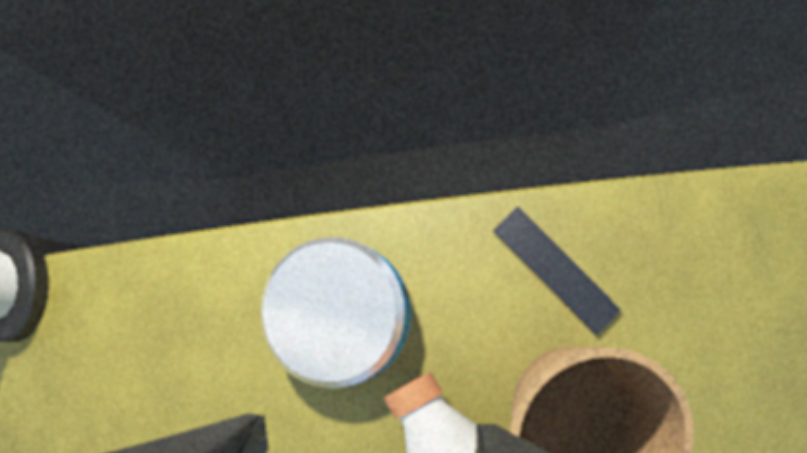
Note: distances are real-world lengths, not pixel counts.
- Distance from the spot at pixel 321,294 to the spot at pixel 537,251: 12.7 centimeters
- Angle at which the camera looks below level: 76 deg
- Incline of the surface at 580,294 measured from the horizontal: 0 deg
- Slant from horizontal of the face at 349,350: 0 deg
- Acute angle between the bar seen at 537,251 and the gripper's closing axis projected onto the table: 45 deg
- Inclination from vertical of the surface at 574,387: 90 deg
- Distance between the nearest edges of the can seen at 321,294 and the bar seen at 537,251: 6.1 centimeters
